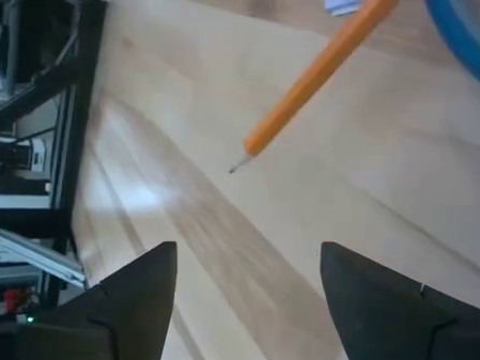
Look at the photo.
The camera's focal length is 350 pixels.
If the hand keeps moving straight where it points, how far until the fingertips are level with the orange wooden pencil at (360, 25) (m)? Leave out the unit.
0.012
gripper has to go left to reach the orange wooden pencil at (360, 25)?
no
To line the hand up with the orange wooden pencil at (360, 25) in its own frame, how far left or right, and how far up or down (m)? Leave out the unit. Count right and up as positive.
(0.030, 0.066)
